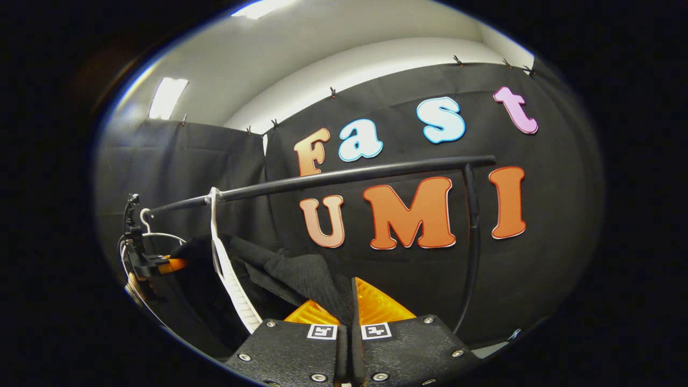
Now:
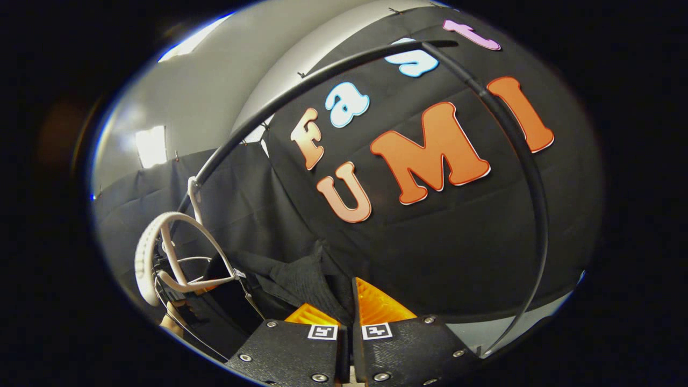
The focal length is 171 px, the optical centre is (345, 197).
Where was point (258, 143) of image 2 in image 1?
[260, 136]
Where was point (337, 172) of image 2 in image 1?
[324, 200]
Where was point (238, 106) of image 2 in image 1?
[259, 89]
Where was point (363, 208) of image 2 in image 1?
[335, 238]
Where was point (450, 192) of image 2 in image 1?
[414, 250]
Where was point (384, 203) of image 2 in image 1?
[355, 241]
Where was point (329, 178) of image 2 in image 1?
[314, 201]
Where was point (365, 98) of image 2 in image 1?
[380, 144]
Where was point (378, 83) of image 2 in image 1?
[398, 135]
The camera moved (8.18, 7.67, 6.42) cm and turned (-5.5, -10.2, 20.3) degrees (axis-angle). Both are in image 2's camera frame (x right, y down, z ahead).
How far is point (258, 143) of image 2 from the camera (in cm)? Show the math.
In image 1: (260, 136)
Lens distortion: too large to triangulate
Depth by eye ≈ 134.4 cm
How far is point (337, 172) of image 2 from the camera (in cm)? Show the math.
In image 1: (324, 200)
Lens distortion: small
With the camera's turn undone = (324, 200) rotated by (5.5, 10.2, -20.3) degrees = (353, 186)
Shift in x = 353 - 337 = 16 px
Pixels from centre = 353 - 345 = 8 px
Depth = (focal length * move right - pixels from centre * move ahead) / shift = (171 * 8.18 - 8 * 6.42) / 16 = (1398.78 - 51.36) / 16 = 1347.42 / 16 = 84.2 cm
